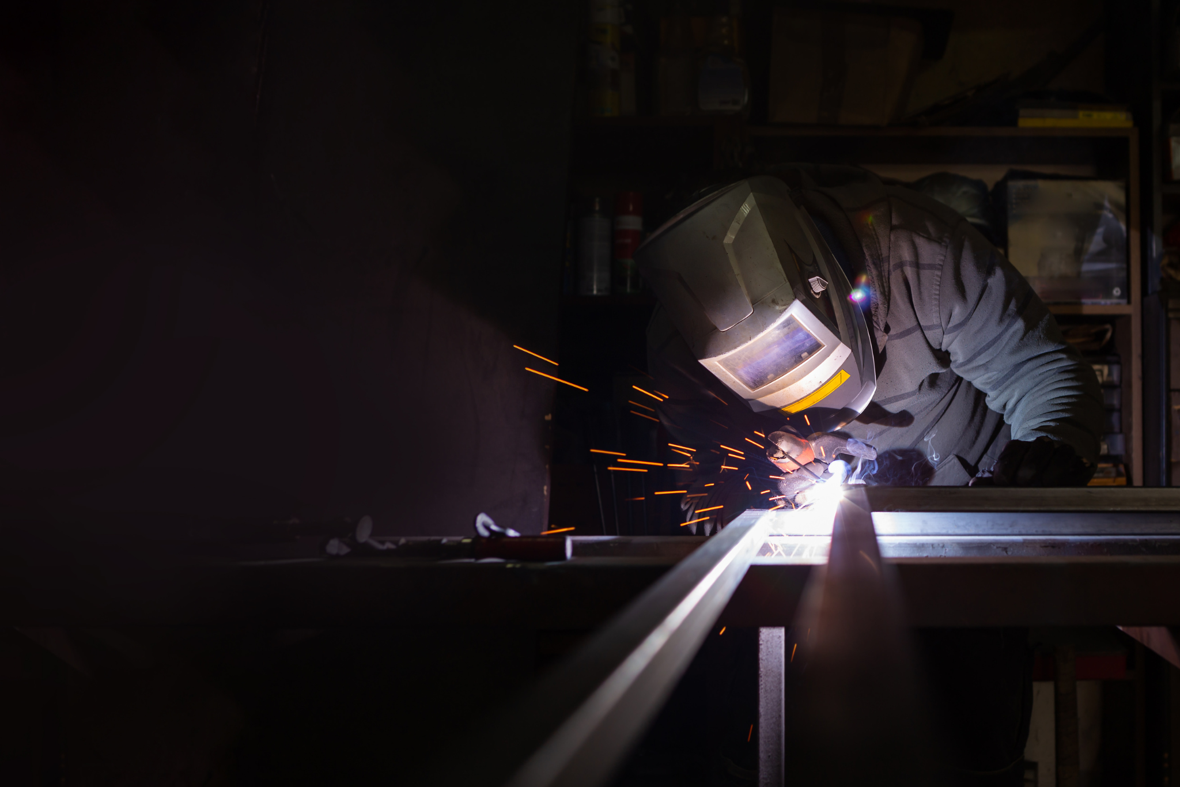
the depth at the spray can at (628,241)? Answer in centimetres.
144.4 cm.
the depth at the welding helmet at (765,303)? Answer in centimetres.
88.0 cm.
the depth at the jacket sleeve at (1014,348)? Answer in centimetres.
99.6 cm.
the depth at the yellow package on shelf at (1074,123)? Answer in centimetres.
142.7 cm.
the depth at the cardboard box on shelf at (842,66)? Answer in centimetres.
138.8 cm.
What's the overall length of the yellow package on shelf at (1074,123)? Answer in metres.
0.244 m.
